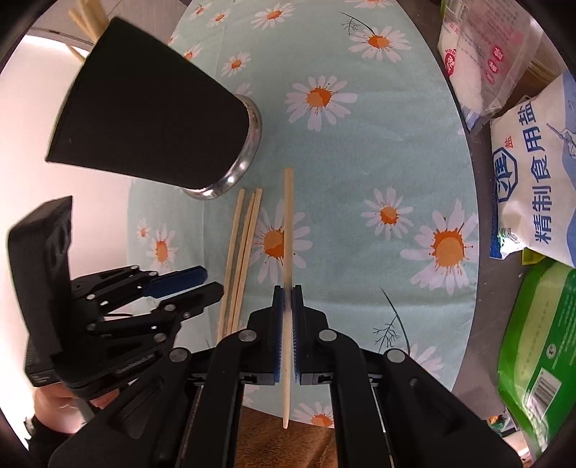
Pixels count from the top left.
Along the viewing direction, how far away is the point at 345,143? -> 15.7 cm
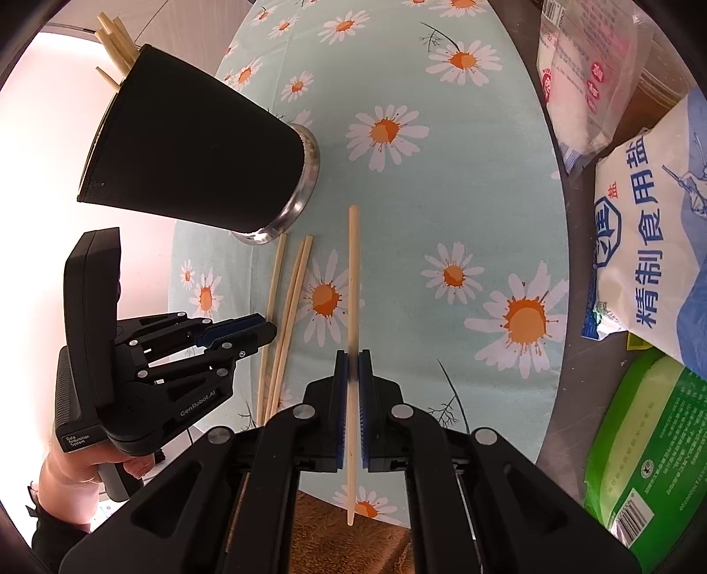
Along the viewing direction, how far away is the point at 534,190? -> 12.9 cm
